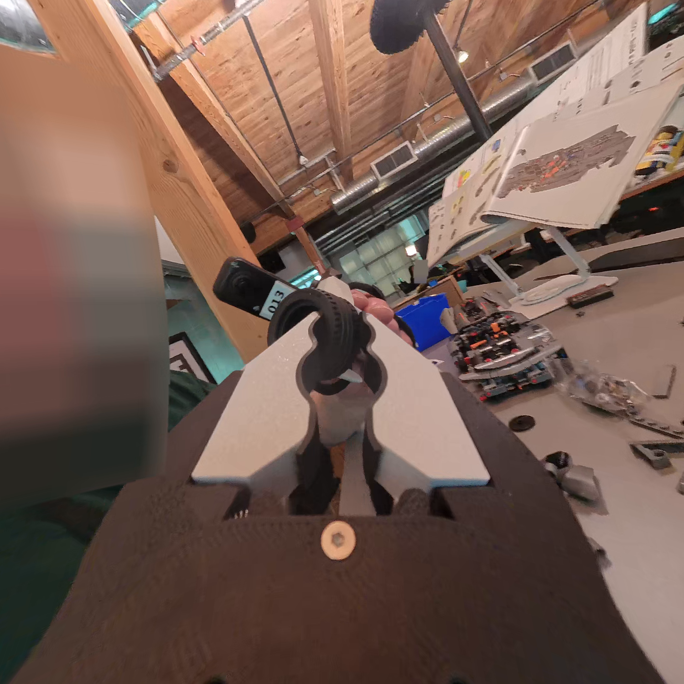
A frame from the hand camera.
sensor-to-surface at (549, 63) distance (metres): 4.28
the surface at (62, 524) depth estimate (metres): 0.26
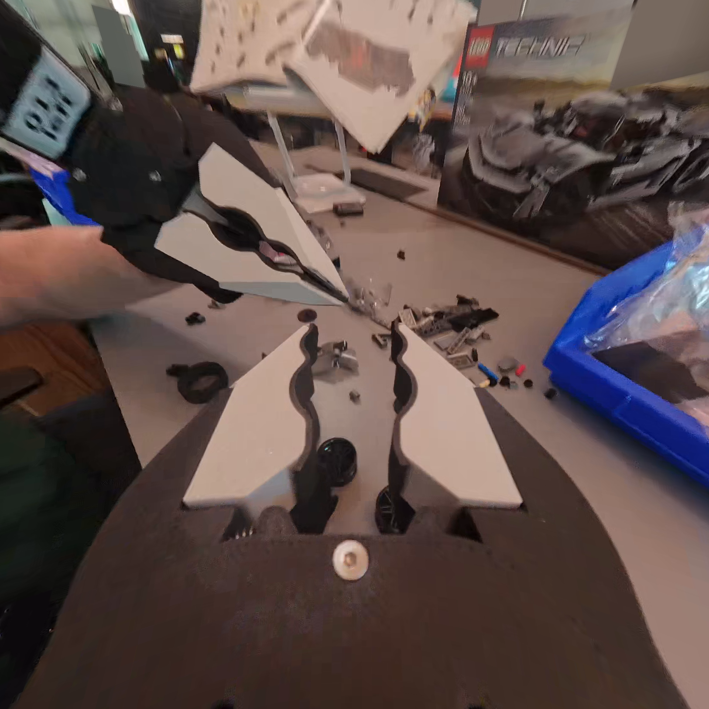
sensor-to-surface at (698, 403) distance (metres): 0.22
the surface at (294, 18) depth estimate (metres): 0.52
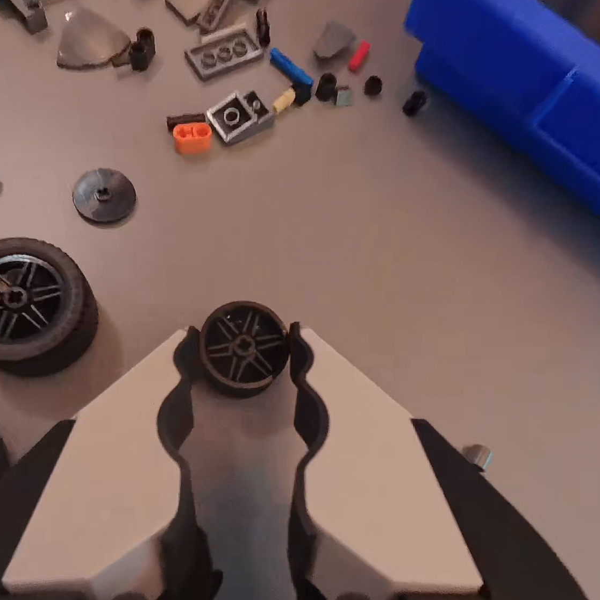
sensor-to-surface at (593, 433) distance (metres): 0.18
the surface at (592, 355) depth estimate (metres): 0.20
